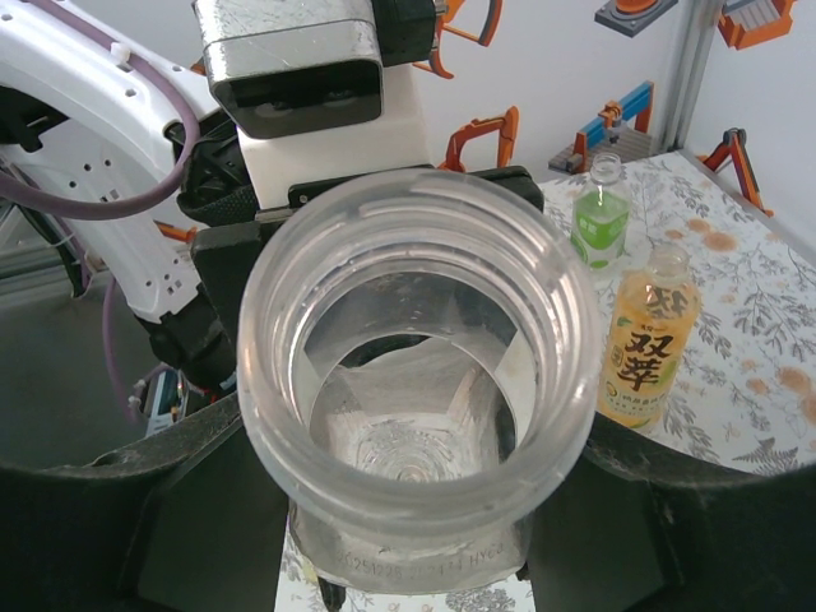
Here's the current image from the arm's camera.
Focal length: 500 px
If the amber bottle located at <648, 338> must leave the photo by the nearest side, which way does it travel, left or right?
Right
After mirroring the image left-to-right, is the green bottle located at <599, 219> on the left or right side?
Left
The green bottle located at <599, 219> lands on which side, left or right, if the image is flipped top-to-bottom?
Right
